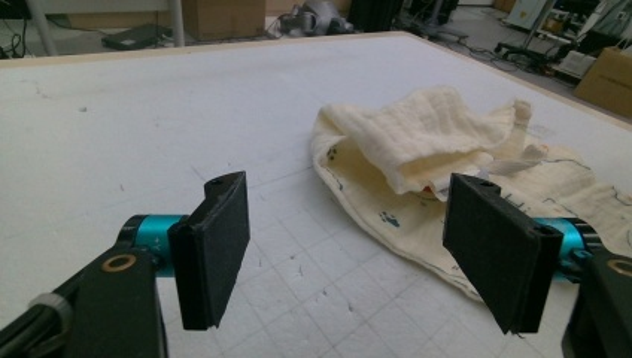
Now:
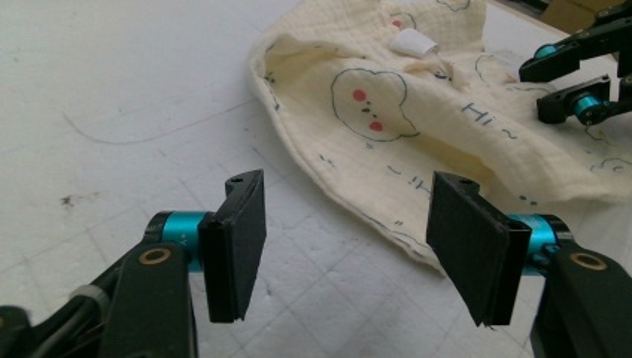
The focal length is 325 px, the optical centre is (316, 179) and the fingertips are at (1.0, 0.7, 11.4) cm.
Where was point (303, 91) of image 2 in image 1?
[360, 161]
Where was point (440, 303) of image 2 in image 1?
[491, 332]
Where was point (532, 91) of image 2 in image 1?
[562, 162]
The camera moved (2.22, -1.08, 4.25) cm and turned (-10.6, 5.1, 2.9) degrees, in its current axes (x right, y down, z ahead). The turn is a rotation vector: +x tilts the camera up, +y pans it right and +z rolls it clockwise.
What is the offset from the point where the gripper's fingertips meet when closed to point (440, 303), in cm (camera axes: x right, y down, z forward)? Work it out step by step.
Match in image 1: (491, 332)
Lens distortion: small
Corrected for the turn = (491, 332) rotated by (10.6, -5.1, -2.9) degrees = (451, 252)
Parallax in y = 252 - 303 = -51 px
Pixels from centre = 252 - 179 = 73 px
Depth = (focal length × move down - pixels from centre × move ahead) / parallax = (325 × (-1.08) - 73 × 4.25) / (-51) = (-351 - 310.25) / (-51) = -661.25 / (-51) = 13.0 cm
Right of the camera = (x - centre x) × depth / focal length = (440 - 316) × 13.0 / 325 = 5.0 cm
Down from the camera = (y - centre y) × depth / focal length = (303 - 179) × 13.0 / 325 = 5.0 cm
From the fingertips = (right, down, depth) - fingertips = (5.0, 5.0, 13.0) - (1.0, 0.7, 11.4) = (4.0, 4.3, 1.6) cm
Would the fingertips close on that exact spot? no
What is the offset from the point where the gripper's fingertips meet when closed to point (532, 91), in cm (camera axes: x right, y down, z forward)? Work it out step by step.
Match in image 1: (562, 162)
Lens distortion: small
Corrected for the turn = (562, 162) rotated by (10.6, -5.1, -2.9) degrees = (523, 92)
Parallax in x = 523 - 532 = -9 px, too small to triangulate
Depth by eye ≈ 24.7 cm
Right of the camera ≈ 16.7 cm
Down from the camera ≈ -6.7 cm
From the fingertips = (right, down, depth) - fingertips = (16.7, -6.7, 24.7) - (1.0, 0.7, 11.4) = (15.7, -7.4, 13.3) cm
Would the fingertips close on that exact spot? no
